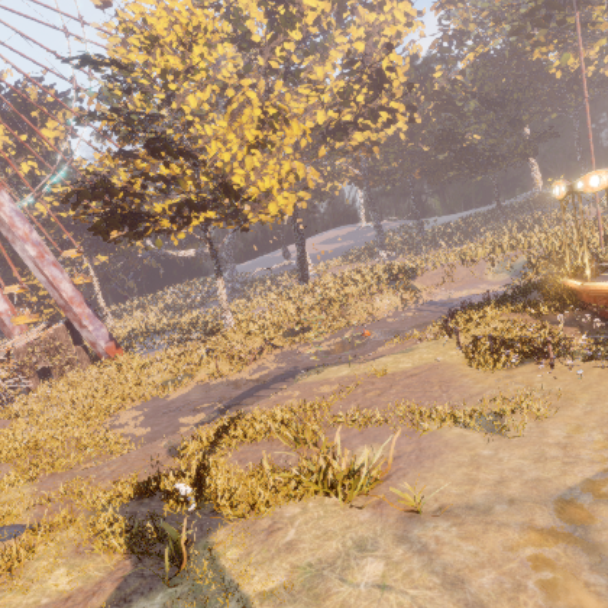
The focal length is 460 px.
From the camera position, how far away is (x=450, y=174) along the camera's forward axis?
192 feet

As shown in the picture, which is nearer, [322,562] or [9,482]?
[322,562]

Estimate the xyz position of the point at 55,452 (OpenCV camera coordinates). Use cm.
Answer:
(-861, 519, 1560)

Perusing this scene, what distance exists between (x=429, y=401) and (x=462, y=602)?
24.1 ft

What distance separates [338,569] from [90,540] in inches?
219

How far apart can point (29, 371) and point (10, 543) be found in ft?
73.9

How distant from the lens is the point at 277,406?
1525 cm

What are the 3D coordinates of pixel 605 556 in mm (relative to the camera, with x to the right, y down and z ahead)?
(4064, 3416, 6009)

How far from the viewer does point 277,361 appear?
24.6 meters

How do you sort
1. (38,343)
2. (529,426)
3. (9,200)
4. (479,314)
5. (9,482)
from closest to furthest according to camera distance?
(529,426) → (9,482) → (479,314) → (9,200) → (38,343)

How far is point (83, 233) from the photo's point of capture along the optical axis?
56462mm

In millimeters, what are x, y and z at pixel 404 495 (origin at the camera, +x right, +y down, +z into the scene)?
(1769, 3395, 7906)

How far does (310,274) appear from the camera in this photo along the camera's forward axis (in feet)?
232

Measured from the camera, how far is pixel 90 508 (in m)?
10.5

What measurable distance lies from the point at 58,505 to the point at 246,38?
37703 mm

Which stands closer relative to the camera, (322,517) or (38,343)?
(322,517)

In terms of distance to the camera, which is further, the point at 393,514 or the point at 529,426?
the point at 529,426

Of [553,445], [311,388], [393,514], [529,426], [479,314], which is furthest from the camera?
[479,314]

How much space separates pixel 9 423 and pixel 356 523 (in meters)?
21.7

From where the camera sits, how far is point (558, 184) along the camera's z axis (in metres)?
17.7

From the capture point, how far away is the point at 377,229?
68.9 metres

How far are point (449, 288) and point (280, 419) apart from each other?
986 inches

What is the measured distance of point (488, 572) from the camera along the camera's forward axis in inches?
240
